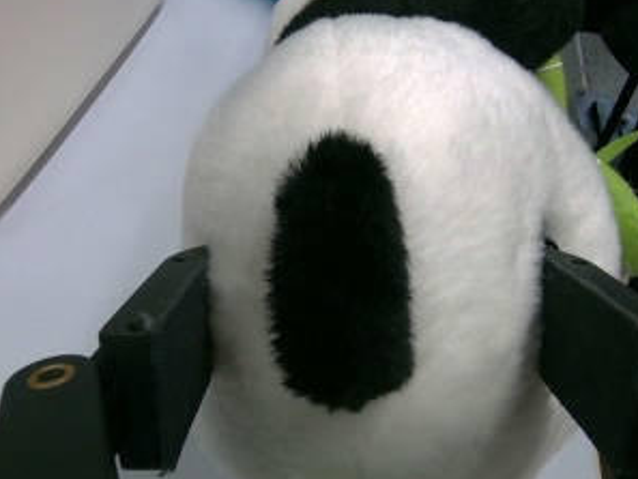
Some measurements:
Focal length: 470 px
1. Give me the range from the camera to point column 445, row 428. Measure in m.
0.080 metres
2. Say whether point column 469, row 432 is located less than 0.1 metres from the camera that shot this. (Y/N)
Y
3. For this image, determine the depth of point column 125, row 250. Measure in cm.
22.8 centimetres
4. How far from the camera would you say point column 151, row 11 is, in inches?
12.5 inches
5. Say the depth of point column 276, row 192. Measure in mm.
83 millimetres
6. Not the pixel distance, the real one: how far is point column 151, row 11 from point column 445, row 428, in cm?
33.2 centimetres
